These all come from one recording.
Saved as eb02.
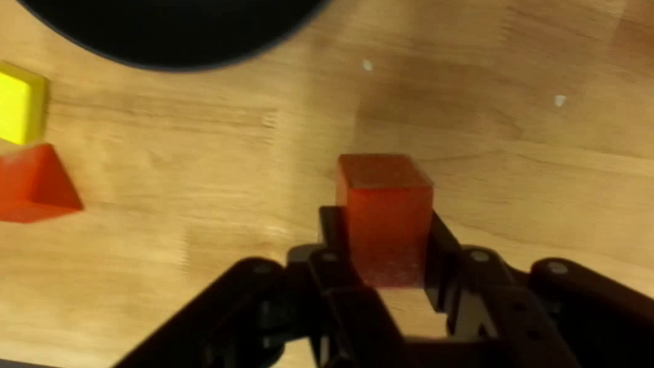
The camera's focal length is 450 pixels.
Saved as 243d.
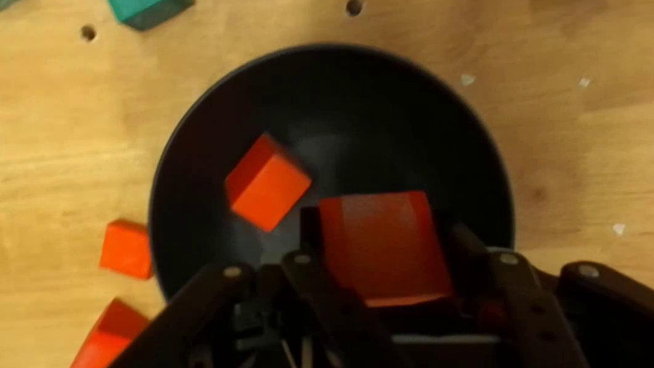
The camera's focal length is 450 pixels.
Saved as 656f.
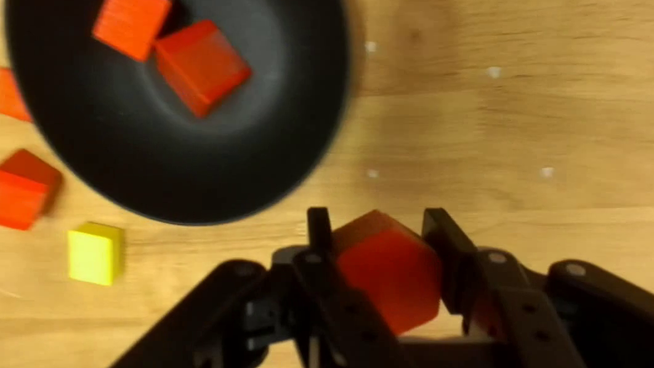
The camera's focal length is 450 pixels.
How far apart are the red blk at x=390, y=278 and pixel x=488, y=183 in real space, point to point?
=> Approximately 17.2 cm.
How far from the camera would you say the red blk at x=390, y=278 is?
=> Approximately 14.0 cm.
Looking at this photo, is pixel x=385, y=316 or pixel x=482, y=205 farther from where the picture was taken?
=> Pixel x=482, y=205.
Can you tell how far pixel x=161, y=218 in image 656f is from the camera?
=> Approximately 23.7 cm.
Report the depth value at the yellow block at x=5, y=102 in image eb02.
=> Approximately 23.8 cm.
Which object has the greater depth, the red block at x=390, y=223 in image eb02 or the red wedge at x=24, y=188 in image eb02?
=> The red wedge.
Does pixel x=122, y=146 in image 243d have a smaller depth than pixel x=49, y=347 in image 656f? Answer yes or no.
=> Yes.
